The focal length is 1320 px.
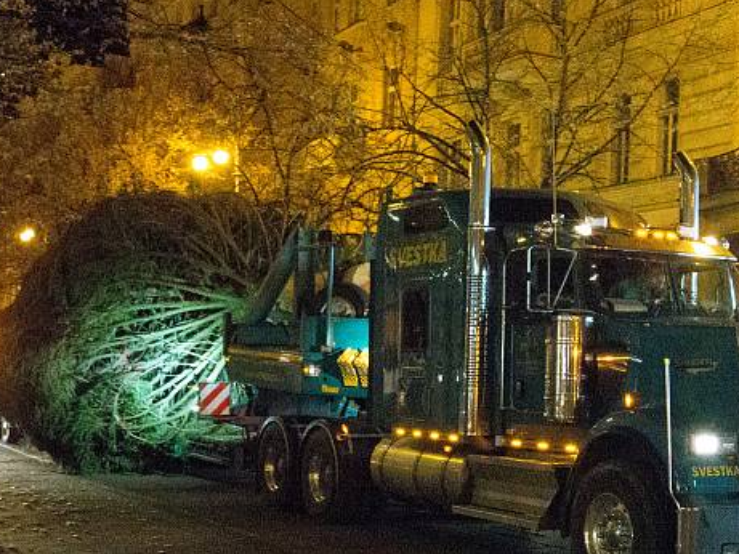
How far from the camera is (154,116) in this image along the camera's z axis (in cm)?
3563

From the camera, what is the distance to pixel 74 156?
38622 millimetres

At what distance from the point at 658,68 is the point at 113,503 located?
1527cm

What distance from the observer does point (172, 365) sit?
63.1 feet

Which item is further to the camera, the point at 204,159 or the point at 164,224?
the point at 204,159

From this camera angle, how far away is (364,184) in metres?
25.6

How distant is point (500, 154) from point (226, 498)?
1165 cm

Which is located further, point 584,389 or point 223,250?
point 223,250

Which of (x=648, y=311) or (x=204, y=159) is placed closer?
(x=648, y=311)

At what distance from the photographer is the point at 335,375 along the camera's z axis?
49.2 feet

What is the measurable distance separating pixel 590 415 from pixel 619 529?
3.75 feet

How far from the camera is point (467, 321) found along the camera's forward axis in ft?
38.8

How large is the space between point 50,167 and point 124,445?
21992 millimetres

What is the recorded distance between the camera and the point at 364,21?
32161 millimetres

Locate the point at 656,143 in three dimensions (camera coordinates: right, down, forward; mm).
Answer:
(5872, -2740, 26907)

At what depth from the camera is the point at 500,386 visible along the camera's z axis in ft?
38.3

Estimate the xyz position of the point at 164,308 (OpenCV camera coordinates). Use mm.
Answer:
(-2988, 457, 19368)

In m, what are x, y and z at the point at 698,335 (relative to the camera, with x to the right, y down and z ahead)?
(2.50, 0.44, 9.97)

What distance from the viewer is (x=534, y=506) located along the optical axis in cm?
1068

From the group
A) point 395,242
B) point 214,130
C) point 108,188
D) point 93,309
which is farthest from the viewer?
point 108,188

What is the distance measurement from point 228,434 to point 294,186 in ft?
23.0

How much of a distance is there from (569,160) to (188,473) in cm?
1063

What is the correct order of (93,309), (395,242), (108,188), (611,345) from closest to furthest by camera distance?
(611,345)
(395,242)
(93,309)
(108,188)
